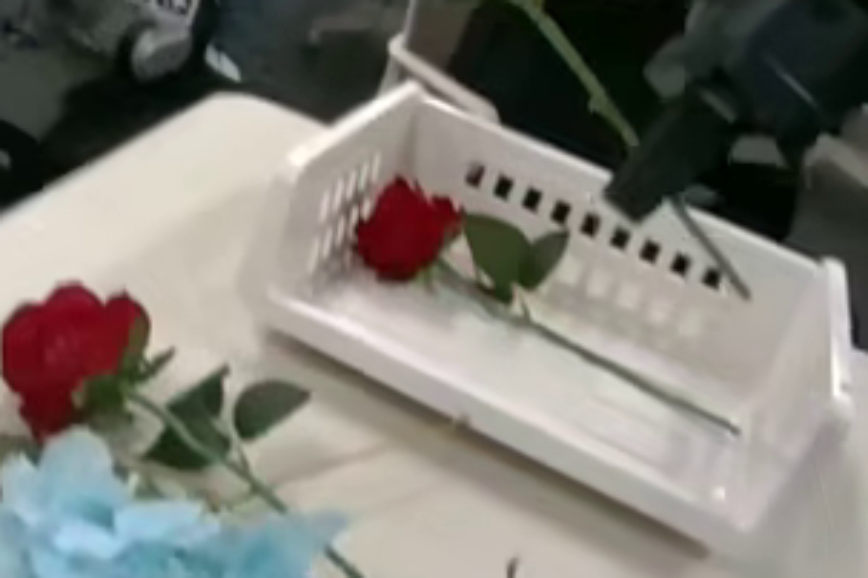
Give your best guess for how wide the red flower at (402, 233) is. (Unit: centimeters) Looks like 5.8 cm.
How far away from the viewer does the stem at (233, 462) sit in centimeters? I'd say 59.8 cm.
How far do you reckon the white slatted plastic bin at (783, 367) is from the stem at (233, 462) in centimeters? Roughly 43.7 cm.
